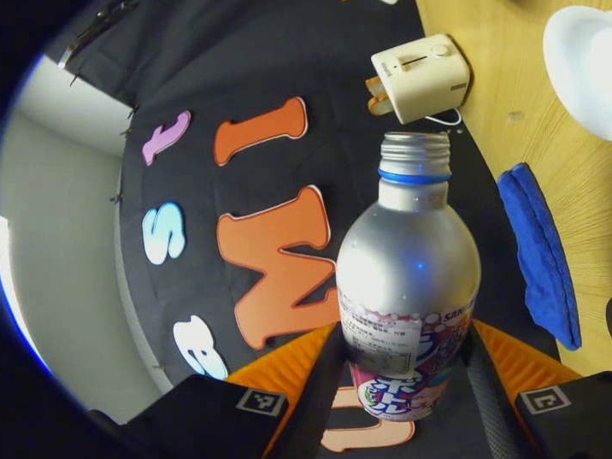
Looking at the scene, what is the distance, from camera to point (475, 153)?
1.311ft

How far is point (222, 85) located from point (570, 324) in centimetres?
92.7

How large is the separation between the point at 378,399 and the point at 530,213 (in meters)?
0.271

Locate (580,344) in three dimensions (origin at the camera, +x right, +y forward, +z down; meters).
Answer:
(0.333, 0.189, 0.192)

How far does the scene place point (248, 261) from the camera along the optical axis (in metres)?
0.515

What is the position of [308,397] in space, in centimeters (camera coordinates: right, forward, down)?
(-0.5, 8.0, 6.6)

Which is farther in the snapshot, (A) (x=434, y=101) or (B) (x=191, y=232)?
(B) (x=191, y=232)

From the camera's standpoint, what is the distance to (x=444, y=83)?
0.294 meters

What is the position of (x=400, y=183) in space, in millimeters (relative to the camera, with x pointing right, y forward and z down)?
(29, 79, -16)

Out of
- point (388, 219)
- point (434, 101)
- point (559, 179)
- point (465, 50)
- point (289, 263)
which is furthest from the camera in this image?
point (289, 263)

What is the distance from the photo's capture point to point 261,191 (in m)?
0.545

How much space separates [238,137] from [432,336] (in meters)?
0.653

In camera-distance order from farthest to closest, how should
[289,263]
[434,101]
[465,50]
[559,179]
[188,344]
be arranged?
[188,344]
[289,263]
[434,101]
[465,50]
[559,179]

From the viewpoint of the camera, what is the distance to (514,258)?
0.338 meters

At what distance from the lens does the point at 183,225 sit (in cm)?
62.0

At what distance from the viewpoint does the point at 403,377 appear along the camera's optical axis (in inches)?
3.72

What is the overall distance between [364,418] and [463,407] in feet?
0.581

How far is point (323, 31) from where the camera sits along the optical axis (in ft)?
1.736

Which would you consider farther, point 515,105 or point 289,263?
point 289,263

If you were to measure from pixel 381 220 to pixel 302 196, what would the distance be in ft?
1.367

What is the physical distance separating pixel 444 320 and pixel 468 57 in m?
0.384

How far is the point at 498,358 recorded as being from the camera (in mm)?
77

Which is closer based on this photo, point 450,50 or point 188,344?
point 450,50
